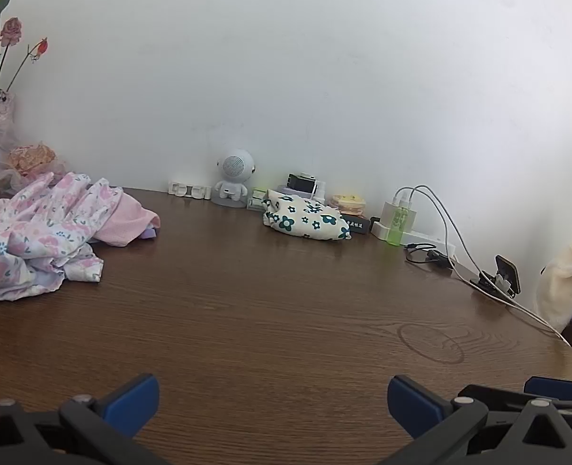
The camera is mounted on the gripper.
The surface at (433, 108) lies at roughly 85.8 cm from the camera.
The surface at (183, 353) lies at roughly 22.7 cm from the camera.
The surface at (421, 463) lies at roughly 5.5 cm from the camera.
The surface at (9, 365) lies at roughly 16.1 cm from the camera.
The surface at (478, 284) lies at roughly 62.3 cm from the camera.
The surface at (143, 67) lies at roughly 75.2 cm from the camera.
